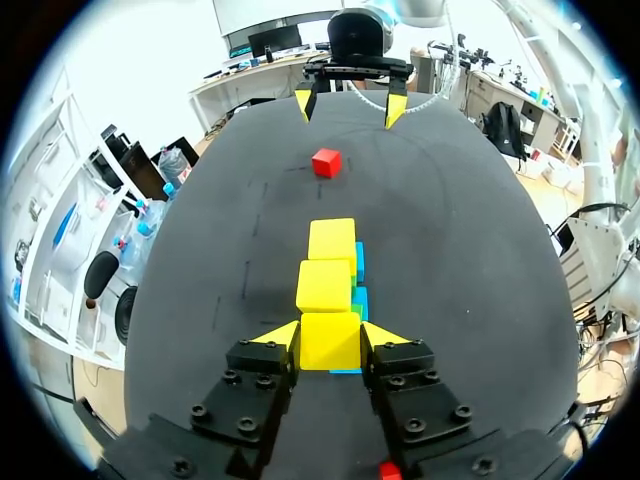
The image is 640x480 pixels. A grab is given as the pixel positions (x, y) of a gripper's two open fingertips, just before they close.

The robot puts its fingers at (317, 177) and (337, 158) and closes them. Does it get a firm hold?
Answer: Yes

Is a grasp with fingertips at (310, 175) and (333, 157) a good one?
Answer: Yes

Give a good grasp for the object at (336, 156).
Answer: [[311, 165], [339, 173]]

